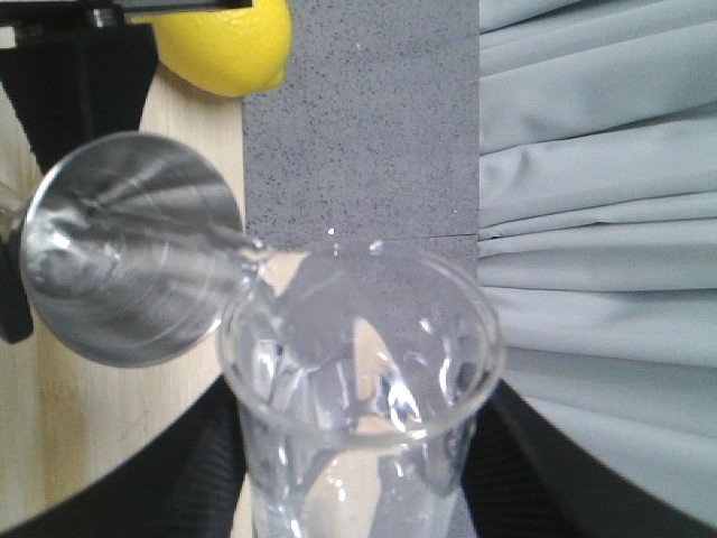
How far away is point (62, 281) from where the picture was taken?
10.5 cm

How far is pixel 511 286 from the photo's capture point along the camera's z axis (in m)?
0.583

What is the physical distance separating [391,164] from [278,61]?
210mm

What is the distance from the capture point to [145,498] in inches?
2.77

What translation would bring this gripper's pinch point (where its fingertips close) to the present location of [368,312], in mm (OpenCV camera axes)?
(1, -19, 12)

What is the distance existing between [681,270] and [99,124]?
47.9 cm

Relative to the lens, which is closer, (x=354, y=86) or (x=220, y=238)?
(x=220, y=238)

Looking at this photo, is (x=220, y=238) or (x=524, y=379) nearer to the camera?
(x=220, y=238)

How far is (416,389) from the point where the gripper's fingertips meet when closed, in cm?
2.0

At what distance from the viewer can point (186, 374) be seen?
30.4 centimetres

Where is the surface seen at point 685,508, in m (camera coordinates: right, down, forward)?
(0.281, 0.218, 0.481)

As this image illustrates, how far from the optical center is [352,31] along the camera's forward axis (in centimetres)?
42.3

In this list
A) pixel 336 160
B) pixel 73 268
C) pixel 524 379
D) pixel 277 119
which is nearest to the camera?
pixel 73 268

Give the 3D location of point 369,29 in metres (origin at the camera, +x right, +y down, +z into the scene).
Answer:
(0.005, -0.181, 0.438)

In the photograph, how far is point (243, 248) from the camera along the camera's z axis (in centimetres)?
12.5

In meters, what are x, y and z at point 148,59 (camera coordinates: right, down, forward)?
(-0.051, -0.047, 0.133)

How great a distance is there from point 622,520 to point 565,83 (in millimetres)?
517

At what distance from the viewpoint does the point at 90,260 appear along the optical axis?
0.111 meters

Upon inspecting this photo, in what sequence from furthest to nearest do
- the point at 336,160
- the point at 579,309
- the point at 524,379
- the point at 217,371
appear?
the point at 524,379 → the point at 579,309 → the point at 336,160 → the point at 217,371

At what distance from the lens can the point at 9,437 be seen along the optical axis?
23.8 cm

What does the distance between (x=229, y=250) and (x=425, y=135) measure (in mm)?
405

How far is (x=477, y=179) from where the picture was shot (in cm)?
58.2

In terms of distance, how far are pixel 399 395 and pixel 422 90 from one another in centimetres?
41.3

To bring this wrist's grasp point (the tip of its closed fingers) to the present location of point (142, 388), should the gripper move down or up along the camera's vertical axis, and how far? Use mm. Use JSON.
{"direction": "down", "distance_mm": 36}

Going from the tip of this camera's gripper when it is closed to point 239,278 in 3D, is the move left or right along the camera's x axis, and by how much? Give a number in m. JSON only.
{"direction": "left", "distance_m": 0.029}

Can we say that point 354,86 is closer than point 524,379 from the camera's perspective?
Yes

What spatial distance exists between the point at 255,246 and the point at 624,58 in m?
0.465
